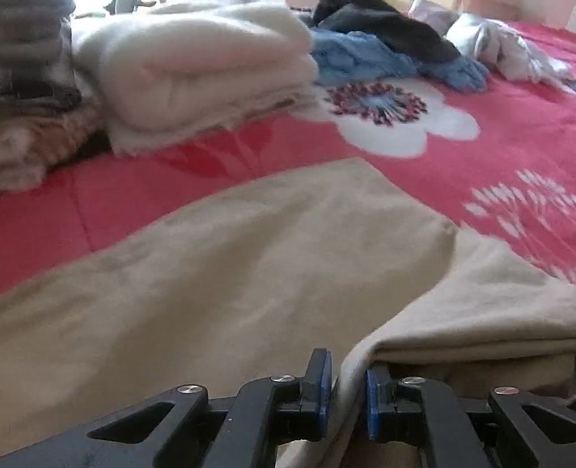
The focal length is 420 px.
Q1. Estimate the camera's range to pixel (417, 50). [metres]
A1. Roughly 0.557 metres from the viewpoint.

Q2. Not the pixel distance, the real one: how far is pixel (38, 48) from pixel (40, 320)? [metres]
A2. About 0.223 metres, straight-line.

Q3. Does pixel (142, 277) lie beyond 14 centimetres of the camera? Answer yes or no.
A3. Yes.

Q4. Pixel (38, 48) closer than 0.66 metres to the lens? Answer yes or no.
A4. Yes.

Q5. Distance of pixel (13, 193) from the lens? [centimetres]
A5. Maybe 31.1 centimetres.

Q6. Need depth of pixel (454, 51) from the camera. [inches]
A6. It's 22.7 inches away.

